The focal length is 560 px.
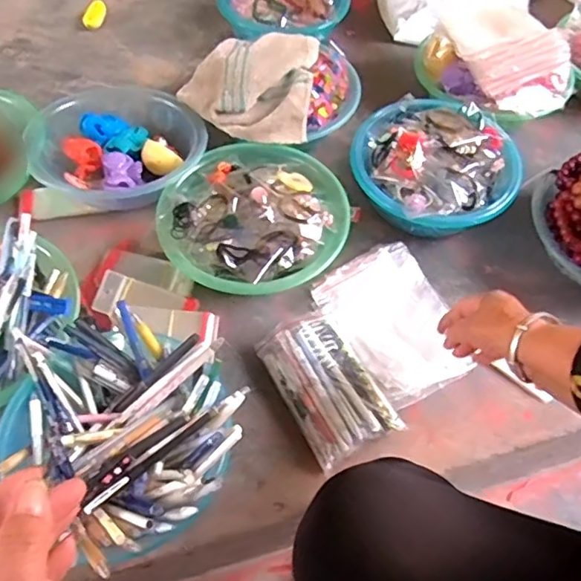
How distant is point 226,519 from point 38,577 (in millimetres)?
372

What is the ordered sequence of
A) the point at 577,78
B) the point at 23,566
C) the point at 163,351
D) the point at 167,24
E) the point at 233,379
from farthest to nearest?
the point at 167,24
the point at 577,78
the point at 233,379
the point at 163,351
the point at 23,566

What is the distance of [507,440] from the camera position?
0.63m

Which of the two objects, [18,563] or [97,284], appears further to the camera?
[97,284]

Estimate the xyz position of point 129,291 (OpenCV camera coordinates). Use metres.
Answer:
(-0.197, 0.001, 0.691)

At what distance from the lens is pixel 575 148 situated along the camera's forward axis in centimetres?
88.5

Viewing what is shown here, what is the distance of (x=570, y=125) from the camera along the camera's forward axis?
3.017ft

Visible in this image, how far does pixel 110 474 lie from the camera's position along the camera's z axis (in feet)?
1.68

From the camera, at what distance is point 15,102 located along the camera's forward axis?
82.3 cm

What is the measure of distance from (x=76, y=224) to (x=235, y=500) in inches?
17.03

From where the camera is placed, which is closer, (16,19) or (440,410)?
(440,410)

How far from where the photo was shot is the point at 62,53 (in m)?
1.01

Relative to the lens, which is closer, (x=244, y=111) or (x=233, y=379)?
(x=233, y=379)

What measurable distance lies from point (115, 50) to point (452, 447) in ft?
2.86

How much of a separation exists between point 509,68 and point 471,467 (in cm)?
54.9

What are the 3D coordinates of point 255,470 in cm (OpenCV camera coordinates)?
(-3.7, 19.5, 61.0)

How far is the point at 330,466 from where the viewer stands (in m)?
0.60

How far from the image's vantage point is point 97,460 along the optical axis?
53.7 cm

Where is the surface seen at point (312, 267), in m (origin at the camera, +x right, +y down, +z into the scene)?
(0.027, -0.028, 0.690)

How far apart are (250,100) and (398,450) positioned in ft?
1.62

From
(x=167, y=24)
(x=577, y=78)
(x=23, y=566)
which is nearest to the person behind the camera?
(x=23, y=566)

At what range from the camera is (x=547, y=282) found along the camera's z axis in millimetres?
750

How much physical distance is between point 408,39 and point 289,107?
392mm
